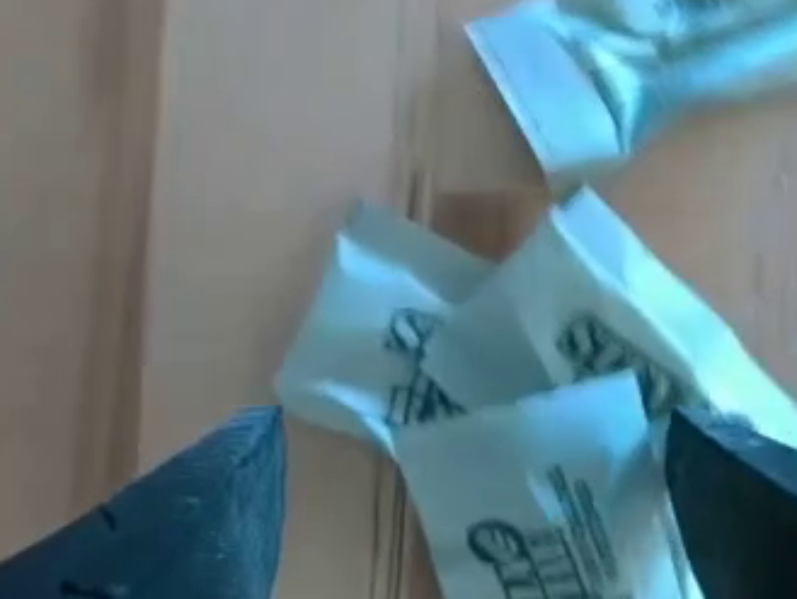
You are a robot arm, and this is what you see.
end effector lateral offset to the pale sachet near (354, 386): left: 0.019 meters
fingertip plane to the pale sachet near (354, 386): 0.012 meters
